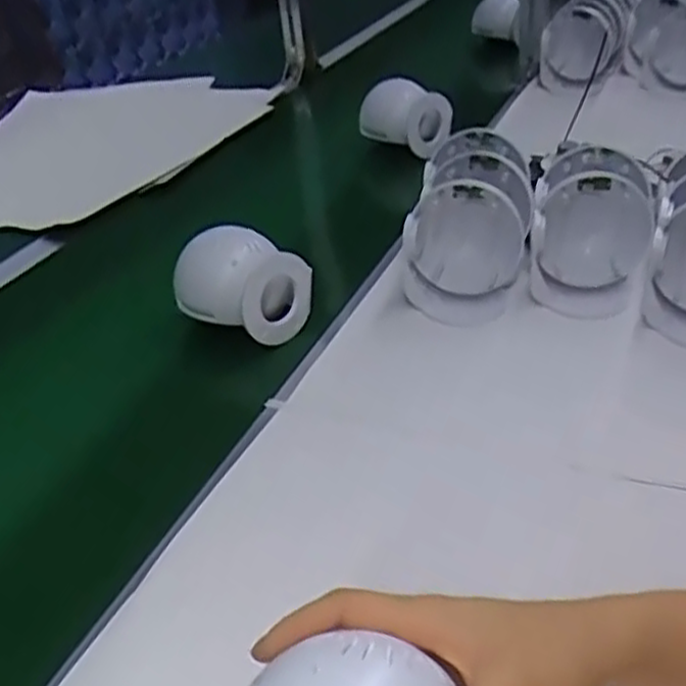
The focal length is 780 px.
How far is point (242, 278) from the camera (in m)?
0.717
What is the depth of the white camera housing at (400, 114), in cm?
105.4
